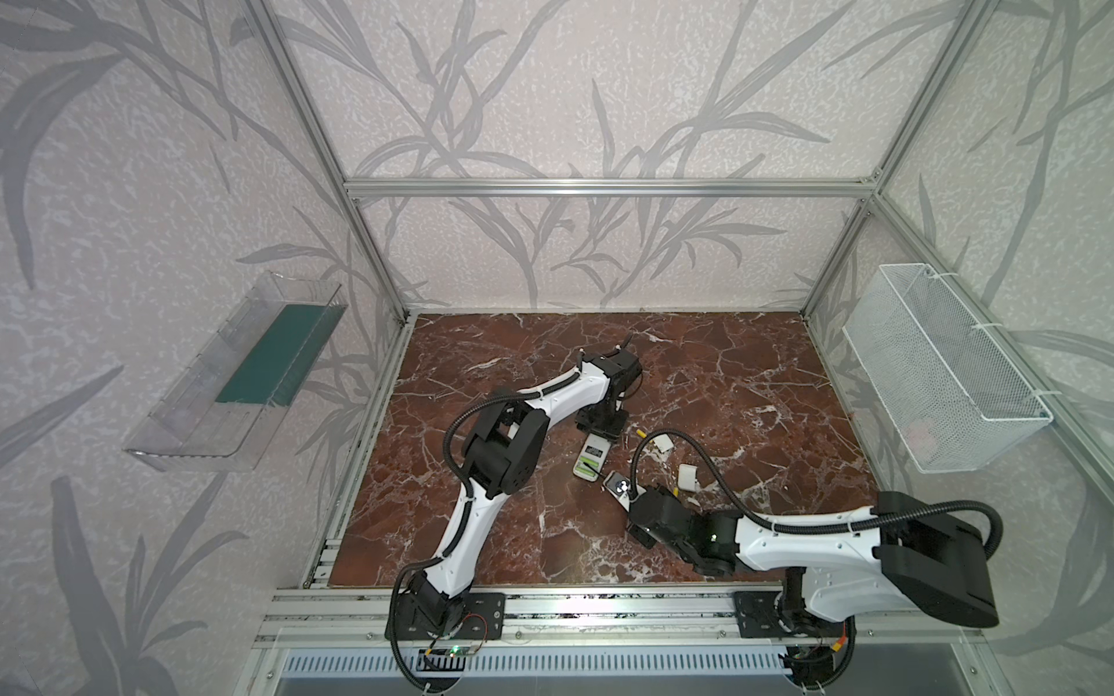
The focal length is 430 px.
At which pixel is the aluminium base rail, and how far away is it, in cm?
(293, 617), 76.9 cm
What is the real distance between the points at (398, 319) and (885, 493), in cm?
121.7
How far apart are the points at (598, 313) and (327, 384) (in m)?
0.709
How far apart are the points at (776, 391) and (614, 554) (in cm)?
57.1
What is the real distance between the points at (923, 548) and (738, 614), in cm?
38.4
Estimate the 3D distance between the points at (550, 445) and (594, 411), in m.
0.192
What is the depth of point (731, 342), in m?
1.182
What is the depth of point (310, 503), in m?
0.888
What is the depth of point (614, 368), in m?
0.758
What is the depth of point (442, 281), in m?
1.210
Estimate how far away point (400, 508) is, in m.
0.885
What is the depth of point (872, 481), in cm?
92.7
